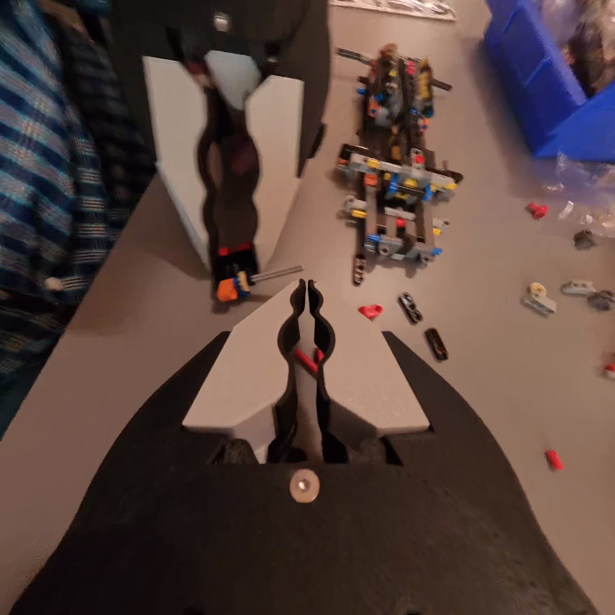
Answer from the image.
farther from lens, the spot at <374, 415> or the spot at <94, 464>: The spot at <94, 464>.
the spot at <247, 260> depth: 16.5 centimetres.
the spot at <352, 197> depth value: 19.1 centimetres.
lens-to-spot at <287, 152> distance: 13.2 centimetres.
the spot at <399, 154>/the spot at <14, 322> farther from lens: The spot at <399, 154>.
